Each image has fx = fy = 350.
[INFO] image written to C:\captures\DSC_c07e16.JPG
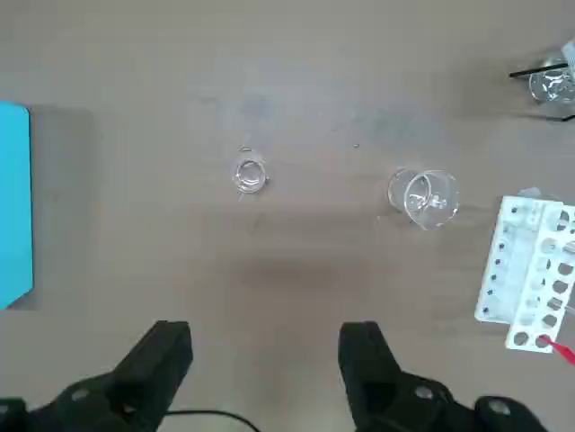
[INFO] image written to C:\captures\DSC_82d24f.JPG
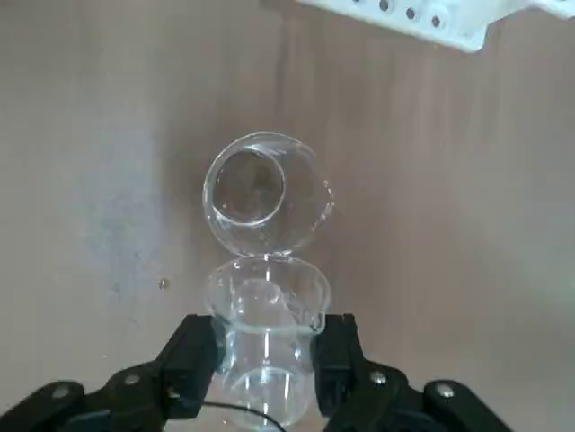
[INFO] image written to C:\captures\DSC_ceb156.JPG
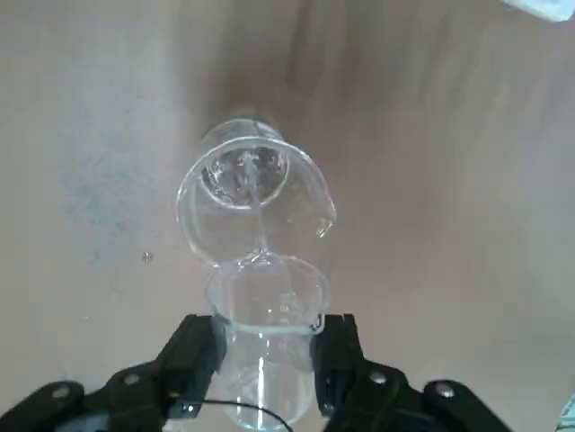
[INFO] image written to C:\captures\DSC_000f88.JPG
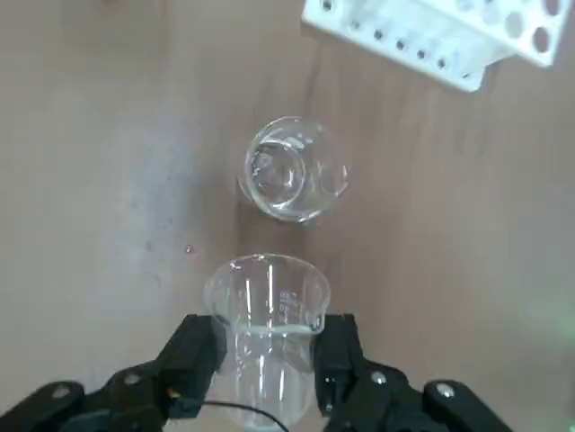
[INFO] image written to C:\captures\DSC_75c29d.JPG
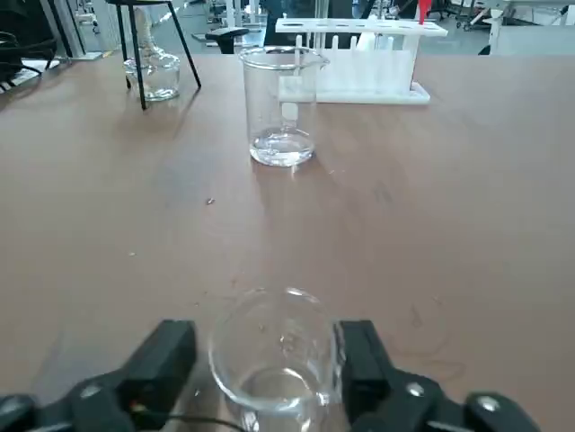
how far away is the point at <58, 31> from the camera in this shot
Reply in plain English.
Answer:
The distance between the camera and the point at <58, 31> comes out to 67.3 cm.
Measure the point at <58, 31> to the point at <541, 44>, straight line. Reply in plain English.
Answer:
In the real scene, the point at <58, 31> and the point at <541, 44> are separated by 236.2 cm, point to point.
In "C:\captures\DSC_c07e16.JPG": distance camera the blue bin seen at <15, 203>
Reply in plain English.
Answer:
The depth of the blue bin seen at <15, 203> is 52.2 cm.
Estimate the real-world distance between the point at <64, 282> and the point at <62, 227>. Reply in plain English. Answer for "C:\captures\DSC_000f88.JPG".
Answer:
A string stretched from the point at <64, 282> to the point at <62, 227> would measure 5.0 cm.
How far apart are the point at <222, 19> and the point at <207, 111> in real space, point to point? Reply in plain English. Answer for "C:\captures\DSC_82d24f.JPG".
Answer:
A straight line from the point at <222, 19> to the point at <207, 111> would be 7.3 cm long.
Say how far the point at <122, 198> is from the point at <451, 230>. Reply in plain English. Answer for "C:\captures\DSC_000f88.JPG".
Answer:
The real-world distance between the point at <122, 198> and the point at <451, 230> is approximately 36.3 cm.
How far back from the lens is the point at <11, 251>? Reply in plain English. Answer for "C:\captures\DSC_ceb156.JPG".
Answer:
The distance between the camera and the point at <11, 251> comes out to 25.8 cm.
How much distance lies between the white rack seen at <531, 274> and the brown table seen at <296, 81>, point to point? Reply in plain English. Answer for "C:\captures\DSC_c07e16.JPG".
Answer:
From the white rack seen at <531, 274> to the brown table seen at <296, 81> it is 44.3 cm.
